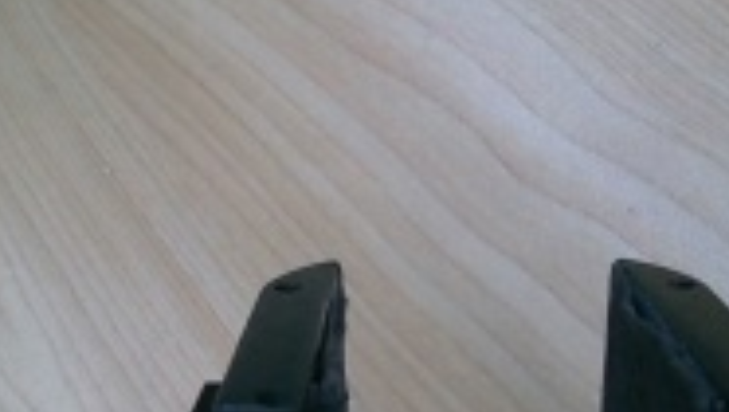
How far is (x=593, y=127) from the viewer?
187 mm

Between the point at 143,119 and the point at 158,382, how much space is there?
65mm

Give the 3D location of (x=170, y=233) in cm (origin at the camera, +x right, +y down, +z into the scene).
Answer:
(-4.3, 0.7, 19.4)

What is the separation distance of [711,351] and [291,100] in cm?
14.1

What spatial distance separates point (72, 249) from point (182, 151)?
0.110 feet

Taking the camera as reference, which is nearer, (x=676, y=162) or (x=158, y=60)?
(x=676, y=162)

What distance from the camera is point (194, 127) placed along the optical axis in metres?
0.204

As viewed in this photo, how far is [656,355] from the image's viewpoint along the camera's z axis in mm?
83

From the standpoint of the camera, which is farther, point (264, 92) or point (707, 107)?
point (264, 92)

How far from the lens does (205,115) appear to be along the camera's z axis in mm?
205

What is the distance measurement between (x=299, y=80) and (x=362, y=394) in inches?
3.03

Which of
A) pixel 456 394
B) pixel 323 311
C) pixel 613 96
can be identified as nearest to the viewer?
pixel 323 311

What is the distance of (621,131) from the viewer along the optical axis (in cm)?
18.6

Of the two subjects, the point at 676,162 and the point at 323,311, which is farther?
the point at 676,162

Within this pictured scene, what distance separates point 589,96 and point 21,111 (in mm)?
136

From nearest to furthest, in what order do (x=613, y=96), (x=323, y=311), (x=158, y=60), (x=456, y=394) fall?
(x=323, y=311), (x=456, y=394), (x=613, y=96), (x=158, y=60)

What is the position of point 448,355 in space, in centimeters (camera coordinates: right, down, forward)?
(1.7, 3.1, 17.2)

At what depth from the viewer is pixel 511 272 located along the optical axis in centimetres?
17.7

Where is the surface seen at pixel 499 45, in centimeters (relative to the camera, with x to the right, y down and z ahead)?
(3.2, -3.7, 20.0)

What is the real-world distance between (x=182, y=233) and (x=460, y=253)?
63mm

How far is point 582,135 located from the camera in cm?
18.7

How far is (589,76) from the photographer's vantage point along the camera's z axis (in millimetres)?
193

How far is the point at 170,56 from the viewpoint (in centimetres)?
21.4
